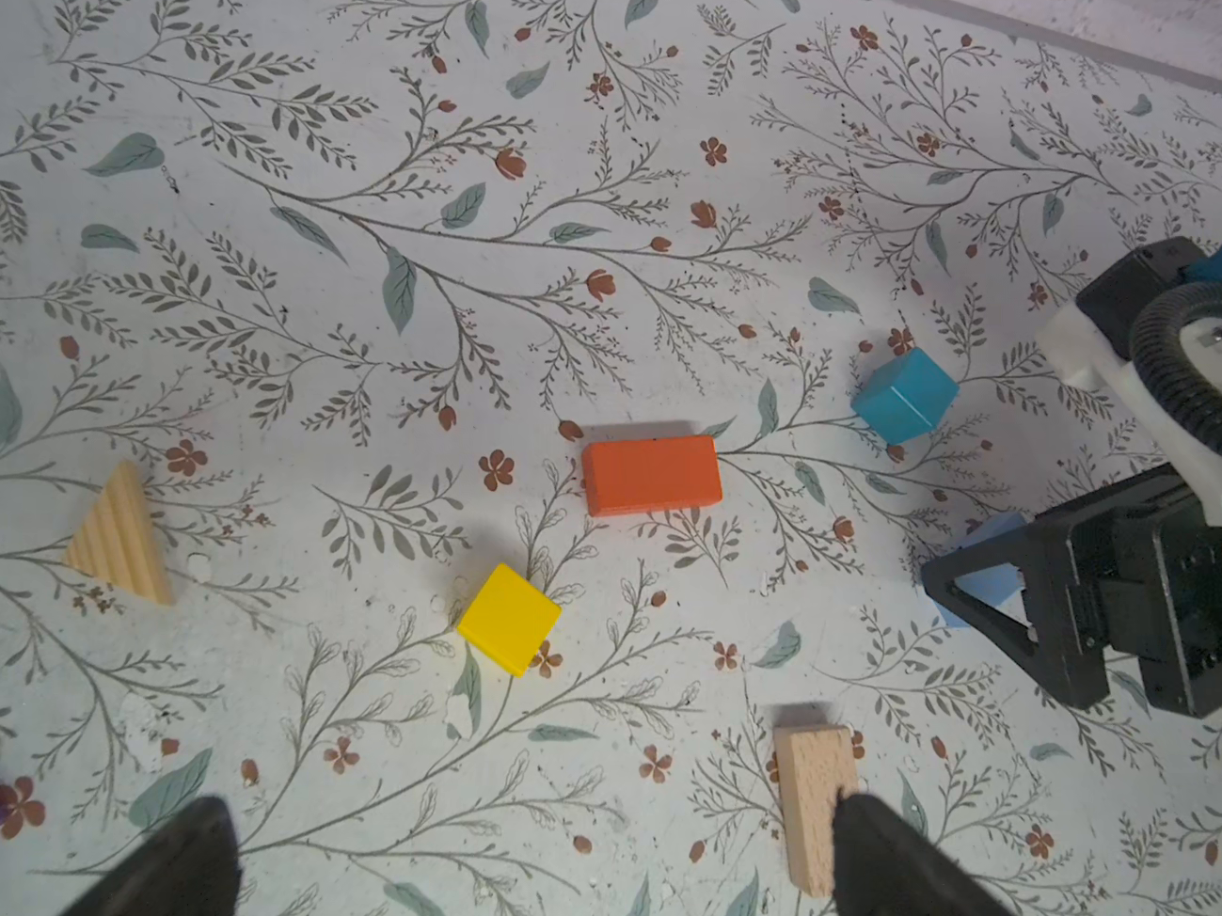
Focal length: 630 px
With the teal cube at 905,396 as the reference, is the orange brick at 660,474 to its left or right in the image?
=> left
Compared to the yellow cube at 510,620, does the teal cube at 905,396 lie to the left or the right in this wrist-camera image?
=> right
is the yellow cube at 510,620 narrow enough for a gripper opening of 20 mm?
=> Nope
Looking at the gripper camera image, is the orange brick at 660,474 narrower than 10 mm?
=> Nope
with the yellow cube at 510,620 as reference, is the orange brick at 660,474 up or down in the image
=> up
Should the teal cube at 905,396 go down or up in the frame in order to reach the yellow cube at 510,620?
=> down
